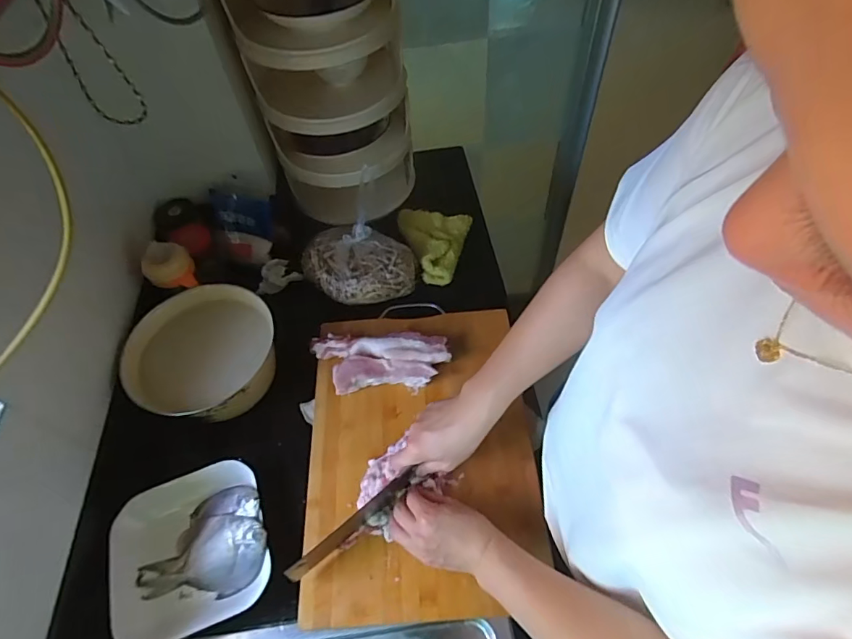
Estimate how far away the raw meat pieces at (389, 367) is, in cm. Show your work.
Opposite edges: (316, 358), (451, 353)
Physical span ≈ 19.1 cm
Apparent span = √((451 - 316)² + (358 - 353)²) = 135 px
Focal length ≈ 480 px
Distance from the camera = focal length × physical span / apparent span = 480 × 19.1 / 135 = 67.9 cm
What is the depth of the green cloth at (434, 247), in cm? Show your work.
Opposite edges: (434, 211), (434, 285)
Physical span ≈ 13.1 cm
Apparent span = 285 - 211 = 74 px
Distance from the camera = focal length × physical span / apparent span = 480 × 13.1 / 74 = 85.0 cm
